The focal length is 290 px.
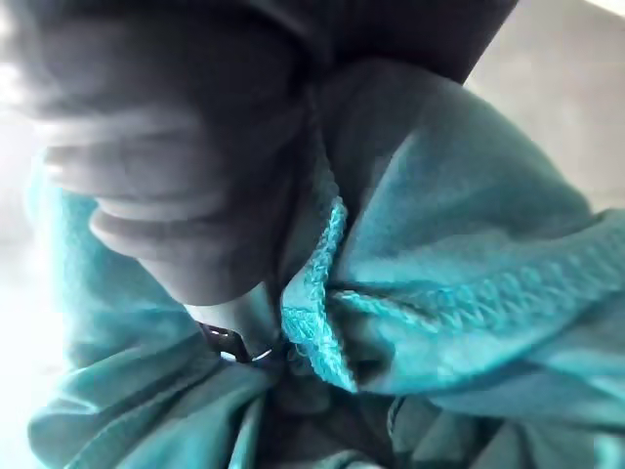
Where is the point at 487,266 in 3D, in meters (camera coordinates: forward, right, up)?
(0.062, 0.039, -0.004)

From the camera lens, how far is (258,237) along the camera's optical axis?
0.069 meters

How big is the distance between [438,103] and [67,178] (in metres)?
0.086

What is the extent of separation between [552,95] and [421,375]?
1.547 feet

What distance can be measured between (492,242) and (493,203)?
1.2cm

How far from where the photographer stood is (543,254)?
58 mm

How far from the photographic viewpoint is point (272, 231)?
0.072 meters

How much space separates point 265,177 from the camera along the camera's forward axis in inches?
2.55

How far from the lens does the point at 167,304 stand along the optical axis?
3.35 inches

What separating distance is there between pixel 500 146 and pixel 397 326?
1.99 inches

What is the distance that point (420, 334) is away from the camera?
6.5cm

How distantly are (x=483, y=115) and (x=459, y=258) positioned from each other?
0.039 metres

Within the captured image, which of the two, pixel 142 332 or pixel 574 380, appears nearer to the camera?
pixel 574 380

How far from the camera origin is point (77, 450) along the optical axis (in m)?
0.081

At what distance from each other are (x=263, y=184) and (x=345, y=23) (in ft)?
0.197

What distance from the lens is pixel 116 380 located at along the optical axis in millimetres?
83

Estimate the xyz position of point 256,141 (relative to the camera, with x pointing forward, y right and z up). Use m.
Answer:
(0.057, -0.009, 0.020)

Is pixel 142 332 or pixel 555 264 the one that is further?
pixel 142 332

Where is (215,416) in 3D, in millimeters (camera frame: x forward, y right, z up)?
(77, -23, -45)

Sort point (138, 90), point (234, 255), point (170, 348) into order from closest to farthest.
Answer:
1. point (138, 90)
2. point (234, 255)
3. point (170, 348)

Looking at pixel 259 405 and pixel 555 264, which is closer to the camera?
pixel 555 264

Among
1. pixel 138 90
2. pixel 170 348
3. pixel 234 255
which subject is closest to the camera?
pixel 138 90

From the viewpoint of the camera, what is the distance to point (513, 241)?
0.207 ft
